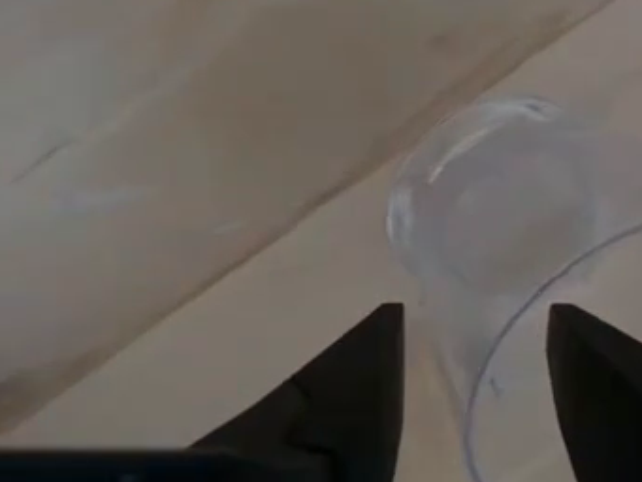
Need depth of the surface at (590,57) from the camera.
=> Approximately 0.163 m.
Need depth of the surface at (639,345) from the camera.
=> Approximately 0.081 m.
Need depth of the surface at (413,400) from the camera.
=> Approximately 0.216 m.
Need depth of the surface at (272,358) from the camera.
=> Approximately 0.203 m.
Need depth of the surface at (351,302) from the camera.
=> Approximately 0.195 m.
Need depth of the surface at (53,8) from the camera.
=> Approximately 0.151 m.
